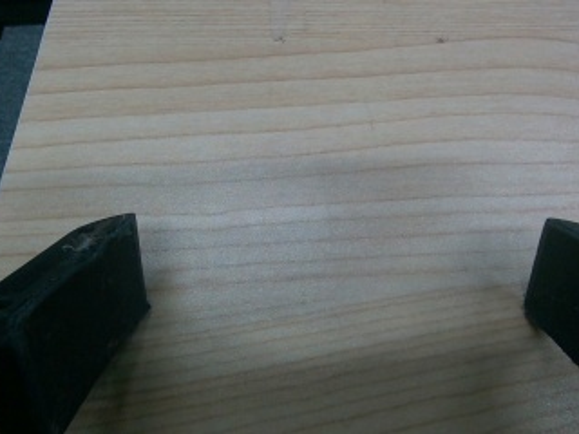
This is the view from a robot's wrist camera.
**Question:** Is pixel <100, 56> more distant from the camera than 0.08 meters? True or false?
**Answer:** true

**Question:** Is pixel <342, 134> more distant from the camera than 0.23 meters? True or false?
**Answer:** false

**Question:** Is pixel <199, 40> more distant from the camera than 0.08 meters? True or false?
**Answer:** true

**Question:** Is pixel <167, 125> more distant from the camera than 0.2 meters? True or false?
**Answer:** false

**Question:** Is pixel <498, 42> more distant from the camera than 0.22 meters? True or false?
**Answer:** false

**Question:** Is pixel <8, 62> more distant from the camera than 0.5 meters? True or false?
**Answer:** true

